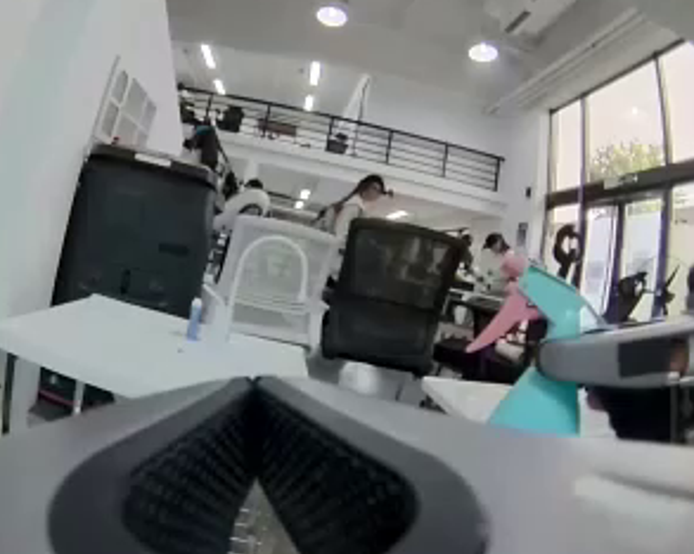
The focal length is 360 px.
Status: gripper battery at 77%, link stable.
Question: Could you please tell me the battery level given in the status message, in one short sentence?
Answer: The gripper battery is at 77%.

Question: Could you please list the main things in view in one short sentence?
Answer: The view shows office chairs, white tables, a large black case, a teal and pink object, people, a railed balcony and tall windows.

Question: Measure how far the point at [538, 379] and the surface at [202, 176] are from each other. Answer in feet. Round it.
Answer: 4 feet

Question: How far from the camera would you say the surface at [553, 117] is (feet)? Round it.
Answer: 19 feet

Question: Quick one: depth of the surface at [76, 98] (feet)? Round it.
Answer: 3 feet

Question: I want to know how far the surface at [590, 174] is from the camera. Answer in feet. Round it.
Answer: 17 feet

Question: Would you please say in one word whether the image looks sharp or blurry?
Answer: Blurry

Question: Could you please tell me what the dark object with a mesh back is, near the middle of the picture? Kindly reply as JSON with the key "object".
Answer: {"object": "office chair"}

